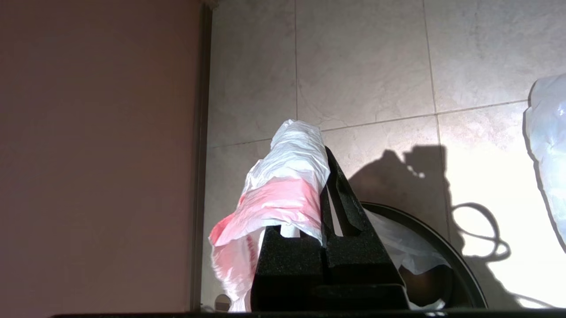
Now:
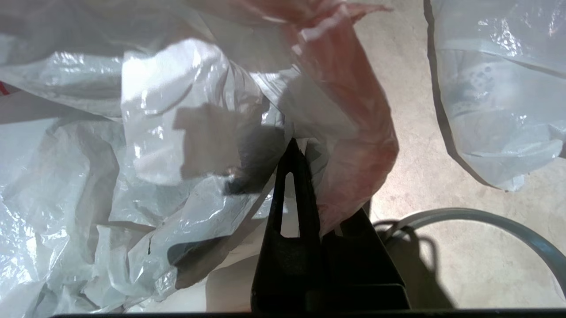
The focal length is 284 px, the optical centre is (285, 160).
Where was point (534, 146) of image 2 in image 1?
out of view
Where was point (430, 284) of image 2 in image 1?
out of view
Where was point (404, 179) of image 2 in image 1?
[535, 301]
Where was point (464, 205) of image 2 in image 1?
out of view
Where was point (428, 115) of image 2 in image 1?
[547, 247]
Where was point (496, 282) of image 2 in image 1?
out of view
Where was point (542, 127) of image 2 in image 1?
out of view
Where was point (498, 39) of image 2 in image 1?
out of view
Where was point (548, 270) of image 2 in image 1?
out of view
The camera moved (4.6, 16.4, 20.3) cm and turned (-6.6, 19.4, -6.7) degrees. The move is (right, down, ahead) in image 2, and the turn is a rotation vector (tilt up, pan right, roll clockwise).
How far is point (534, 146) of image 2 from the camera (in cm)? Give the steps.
Same point in image 1: out of view, so can't triangulate
Estimated depth ≈ 26.1 cm
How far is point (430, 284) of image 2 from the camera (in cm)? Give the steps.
Same point in image 1: out of view, so can't triangulate
Estimated depth ≈ 32.1 cm
